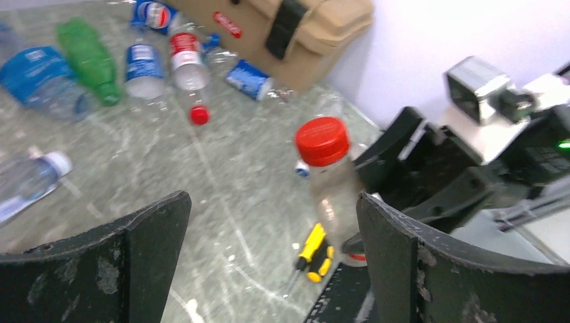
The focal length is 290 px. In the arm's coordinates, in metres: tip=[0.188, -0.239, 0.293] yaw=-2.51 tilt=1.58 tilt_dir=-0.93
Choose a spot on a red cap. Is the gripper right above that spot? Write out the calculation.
Red cap: pixel (321, 137)
Going straight down, the gripper lands at: (186, 313)
Gap right in the picture: about 0.037 m
Gap up in the picture: about 0.064 m
Picture right, in the arm's axes = (cos(yaw), sin(yaw)) = (cos(-2.51), sin(-2.51)) = (-0.807, -0.590)
Picture up, in the arm's axes = (-sin(yaw), cos(yaw)) = (0.590, -0.807)
Move = gap right * picture right + gap up * picture up = 0.037 * (-0.807, -0.590) + 0.064 * (0.590, -0.807) = (0.008, -0.073) m
Goal = tip + move = (0.188, -0.239) + (0.008, -0.073) = (0.196, -0.312) m
Distance to move = sqrt(0.008^2 + (-0.073)^2) = 0.073 m
Lined up (within 0.02 m)? 0.073 >= 0.02, so no
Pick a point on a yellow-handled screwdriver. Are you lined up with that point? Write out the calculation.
Yellow-handled screwdriver: pixel (315, 239)
Going straight down, the gripper lands at: (186, 313)
Gap right in the picture: about 0.174 m
Gap up in the picture: about 0.123 m
Picture right, in the arm's axes = (cos(yaw), sin(yaw)) = (cos(-2.51), sin(-2.51)) = (-0.807, -0.590)
Picture up, in the arm's axes = (-sin(yaw), cos(yaw)) = (0.590, -0.807)
Move = gap right * picture right + gap up * picture up = 0.174 * (-0.807, -0.590) + 0.123 * (0.590, -0.807) = (-0.068, -0.202) m
Goal = tip + move = (0.188, -0.239) + (-0.068, -0.202) = (0.120, -0.441) m
Distance to move = sqrt((-0.068)^2 + (-0.202)^2) = 0.213 m
Lined up (within 0.02 m)? 0.213 >= 0.02, so no
